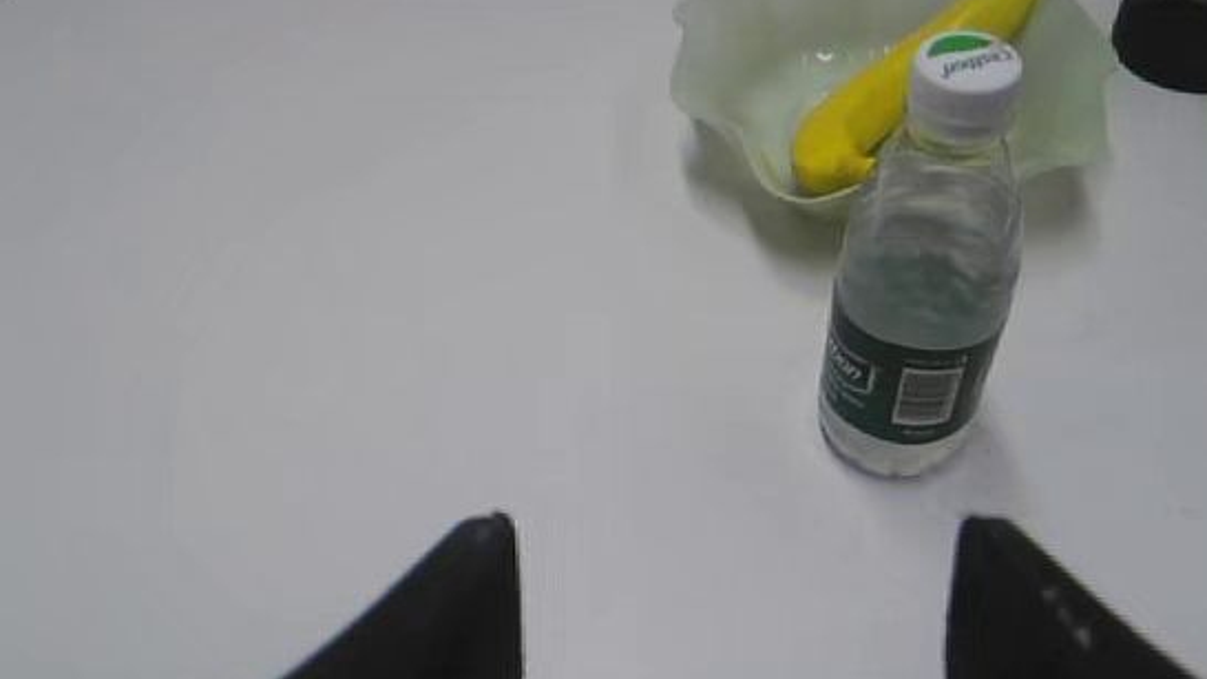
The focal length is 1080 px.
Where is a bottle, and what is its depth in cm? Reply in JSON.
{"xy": [925, 277], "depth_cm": 33.9}
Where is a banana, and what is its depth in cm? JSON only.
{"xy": [836, 138], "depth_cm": 47.9}
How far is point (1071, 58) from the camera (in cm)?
51.8
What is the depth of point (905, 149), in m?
0.329
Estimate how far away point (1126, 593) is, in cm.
37.8
